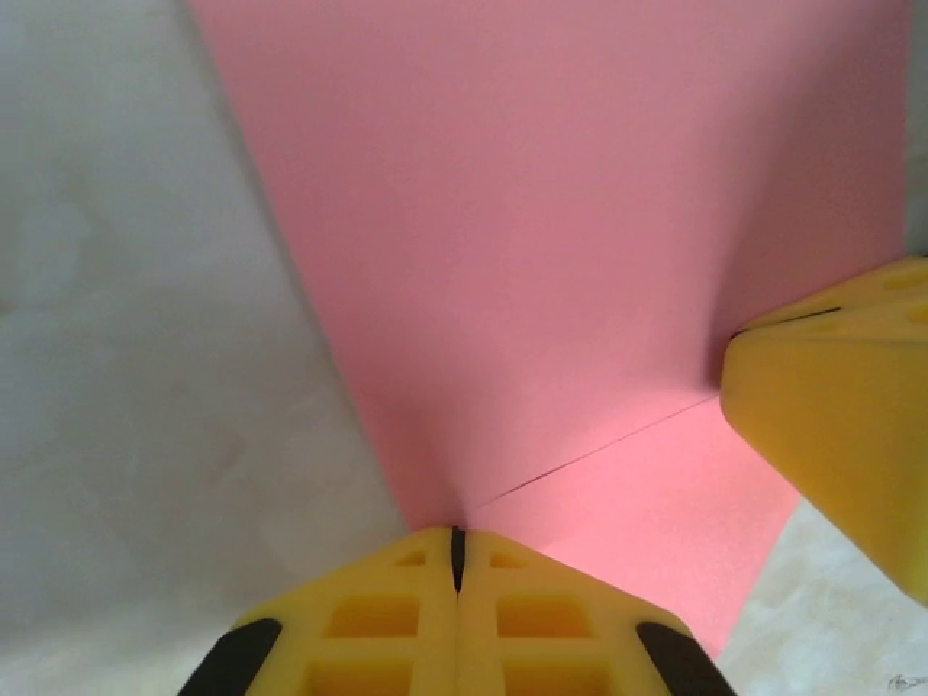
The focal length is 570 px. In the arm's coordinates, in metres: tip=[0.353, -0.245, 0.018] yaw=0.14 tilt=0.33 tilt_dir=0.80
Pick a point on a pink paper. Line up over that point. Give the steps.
Pink paper: at (540, 202)
Going straight down, the gripper lands at: (455, 551)
Offset right in the image ≈ 0.011 m
Offset up in the image ≈ 0.057 m
Image right, in the arm's axes = (cos(yaw), sin(yaw)) = (cos(0.14), sin(0.14)) = (0.990, 0.140)
Image up, in the arm's axes = (-sin(yaw), cos(yaw)) = (-0.140, 0.990)
Move = offset right × image right + offset up × image up = 0.011 × (0.990, 0.140) + 0.057 × (-0.140, 0.990) = (0.003, 0.058) m
Goal = tip + move = (0.353, -0.245) + (0.003, 0.058) = (0.356, -0.187) m
Length of the move = √(0.003² + 0.058²) = 0.058 m
Lined up to begin with (within 0.02 m)? 0.058 ≥ 0.02, so no
